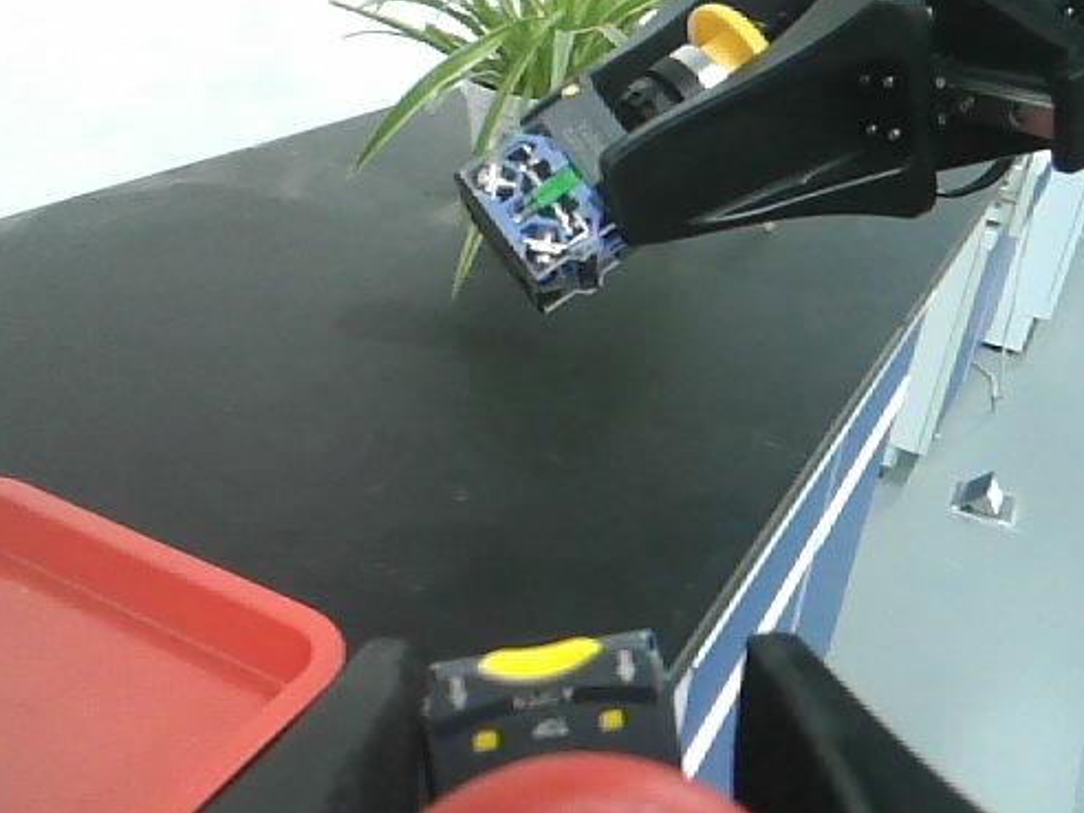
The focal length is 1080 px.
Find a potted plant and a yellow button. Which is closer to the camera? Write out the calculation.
Potted plant: pixel (514, 25), depth ≈ 94.7 cm
Yellow button: pixel (545, 662), depth ≈ 12.6 cm
Compare the depths: 12.6 < 94.7
Answer: yellow button
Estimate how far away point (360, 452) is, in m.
0.70
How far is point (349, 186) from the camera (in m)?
1.11
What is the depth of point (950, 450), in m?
2.41
